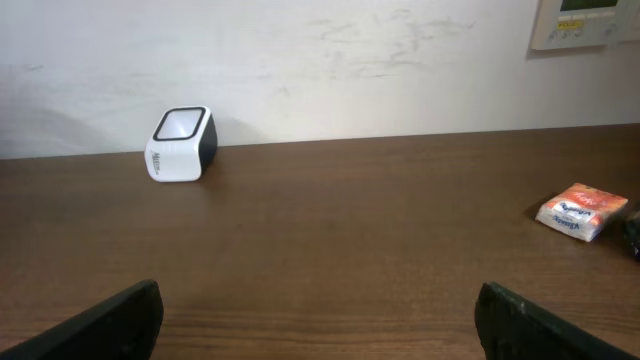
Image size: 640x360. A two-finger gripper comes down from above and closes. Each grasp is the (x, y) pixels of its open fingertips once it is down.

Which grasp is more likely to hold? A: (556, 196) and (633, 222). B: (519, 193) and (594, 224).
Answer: A

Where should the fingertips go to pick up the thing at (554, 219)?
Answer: [[555, 194], [637, 227]]

